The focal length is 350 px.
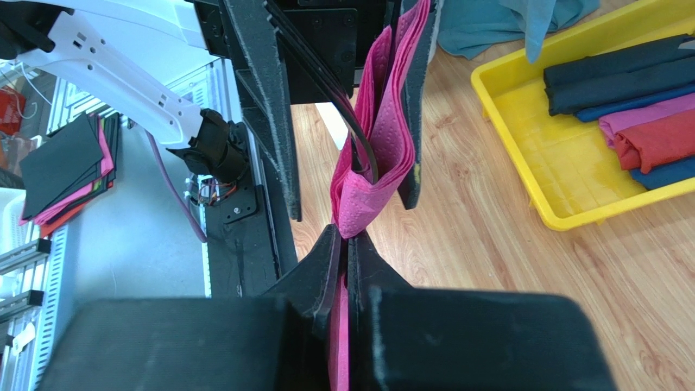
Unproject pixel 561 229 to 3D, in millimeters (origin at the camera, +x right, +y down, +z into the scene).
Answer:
(238, 38, 378)

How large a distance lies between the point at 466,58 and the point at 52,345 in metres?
0.893

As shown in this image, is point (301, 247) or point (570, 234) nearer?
point (570, 234)

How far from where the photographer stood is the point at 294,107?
66.1 cm

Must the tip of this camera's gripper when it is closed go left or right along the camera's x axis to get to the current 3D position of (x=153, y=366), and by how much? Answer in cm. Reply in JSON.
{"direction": "left", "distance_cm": 1.6}

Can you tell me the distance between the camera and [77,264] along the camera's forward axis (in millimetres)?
699

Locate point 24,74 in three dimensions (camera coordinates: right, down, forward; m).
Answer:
(-1.002, -0.378, 1.091)

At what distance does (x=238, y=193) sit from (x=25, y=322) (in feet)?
1.696

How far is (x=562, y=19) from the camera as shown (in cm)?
52.3

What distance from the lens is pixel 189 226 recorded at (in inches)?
24.99

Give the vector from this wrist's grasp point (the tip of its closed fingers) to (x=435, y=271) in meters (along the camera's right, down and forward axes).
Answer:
(0.123, 0.085, 0.315)

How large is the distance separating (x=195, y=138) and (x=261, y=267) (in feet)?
0.716

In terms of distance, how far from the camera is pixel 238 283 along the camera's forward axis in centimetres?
55.1

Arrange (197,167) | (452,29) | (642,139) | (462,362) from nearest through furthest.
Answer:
(462,362)
(642,139)
(197,167)
(452,29)

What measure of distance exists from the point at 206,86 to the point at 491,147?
23.93 inches

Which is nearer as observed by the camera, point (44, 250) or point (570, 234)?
point (570, 234)

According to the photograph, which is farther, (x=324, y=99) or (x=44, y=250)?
(x=44, y=250)

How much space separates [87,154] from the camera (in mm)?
784

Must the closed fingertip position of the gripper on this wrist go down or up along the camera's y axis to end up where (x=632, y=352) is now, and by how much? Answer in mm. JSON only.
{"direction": "down", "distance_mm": 149}

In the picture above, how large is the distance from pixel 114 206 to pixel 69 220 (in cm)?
13.0

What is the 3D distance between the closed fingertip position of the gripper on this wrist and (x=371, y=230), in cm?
37.1

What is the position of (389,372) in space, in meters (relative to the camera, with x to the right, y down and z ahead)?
(0.004, 0.016, 0.030)

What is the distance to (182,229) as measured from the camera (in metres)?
0.636

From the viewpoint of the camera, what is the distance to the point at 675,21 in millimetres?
474

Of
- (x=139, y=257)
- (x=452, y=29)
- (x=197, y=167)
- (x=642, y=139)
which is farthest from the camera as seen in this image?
(x=139, y=257)

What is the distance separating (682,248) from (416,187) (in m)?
0.427

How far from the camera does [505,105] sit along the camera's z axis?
515mm
